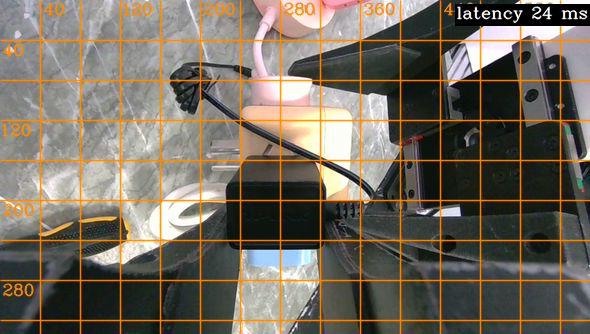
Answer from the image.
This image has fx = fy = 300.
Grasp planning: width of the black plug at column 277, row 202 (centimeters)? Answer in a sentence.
It measures about 3.5 cm.
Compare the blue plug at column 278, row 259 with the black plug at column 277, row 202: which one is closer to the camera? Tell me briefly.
The black plug.
